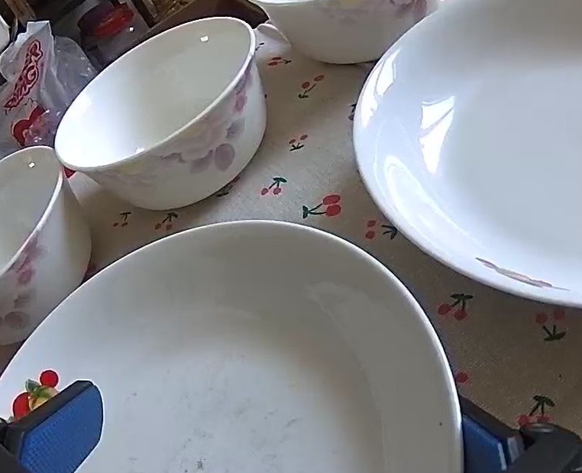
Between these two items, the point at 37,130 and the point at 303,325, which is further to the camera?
the point at 37,130

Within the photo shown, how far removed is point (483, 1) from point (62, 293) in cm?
23.8

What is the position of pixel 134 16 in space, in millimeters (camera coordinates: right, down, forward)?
(-406, -582, 1380)

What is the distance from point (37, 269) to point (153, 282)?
0.073 meters

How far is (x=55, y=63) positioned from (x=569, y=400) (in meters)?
1.205

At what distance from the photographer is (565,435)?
3.35 inches

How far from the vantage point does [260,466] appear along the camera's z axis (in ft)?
0.509

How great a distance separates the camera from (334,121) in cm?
27.8

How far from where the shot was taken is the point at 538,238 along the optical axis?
0.626 feet

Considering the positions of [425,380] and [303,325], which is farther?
[303,325]

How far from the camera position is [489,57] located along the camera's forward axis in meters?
0.243

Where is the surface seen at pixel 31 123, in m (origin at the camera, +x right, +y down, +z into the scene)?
(-0.576, -0.258, 1.162)

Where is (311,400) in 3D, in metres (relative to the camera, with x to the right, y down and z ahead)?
(0.006, 0.047, 0.161)

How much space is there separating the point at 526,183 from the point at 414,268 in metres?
0.057

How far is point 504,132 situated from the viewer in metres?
0.227

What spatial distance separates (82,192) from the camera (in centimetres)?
33.0

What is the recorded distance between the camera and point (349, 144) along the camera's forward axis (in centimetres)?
26.2

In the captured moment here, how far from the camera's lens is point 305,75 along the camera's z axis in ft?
1.012

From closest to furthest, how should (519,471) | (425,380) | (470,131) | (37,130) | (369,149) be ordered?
(519,471) < (425,380) < (369,149) < (470,131) < (37,130)

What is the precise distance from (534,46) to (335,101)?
0.105m

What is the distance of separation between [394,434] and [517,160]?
131 mm

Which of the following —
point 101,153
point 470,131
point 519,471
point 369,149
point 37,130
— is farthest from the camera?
point 37,130

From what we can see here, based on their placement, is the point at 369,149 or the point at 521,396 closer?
the point at 521,396
